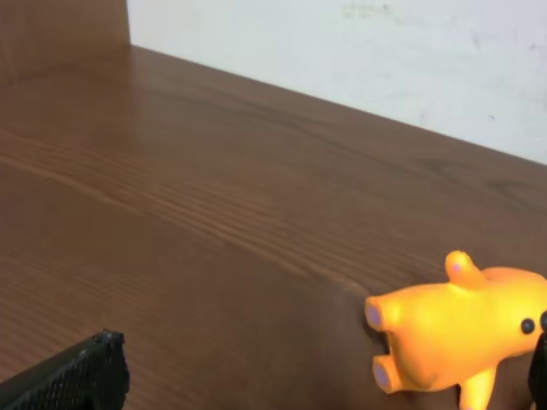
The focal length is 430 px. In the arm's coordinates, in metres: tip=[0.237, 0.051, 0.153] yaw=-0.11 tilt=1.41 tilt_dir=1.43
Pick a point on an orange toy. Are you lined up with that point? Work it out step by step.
Orange toy: at (464, 323)
Where the gripper would land, going straight down: below the image
Offset right in the image ≈ 0.100 m
Offset up in the image ≈ 0.103 m
Image right, in the arm's axes = (cos(yaw), sin(yaw)) = (cos(-0.11), sin(-0.11)) = (0.994, -0.110)
Image up, in the arm's axes = (-sin(yaw), cos(yaw)) = (0.110, 0.994)
Move = offset right · image right + offset up · image up = 0.100 · (0.994, -0.110) + 0.103 · (0.110, 0.994) = (0.111, 0.091) m
Goal = tip + move = (0.237, 0.051) + (0.111, 0.091) = (0.348, 0.142) m
Distance to move = √(0.111² + 0.091²) = 0.144 m
Lined up (within 0.02 m)? 0.144 ≥ 0.02, so no
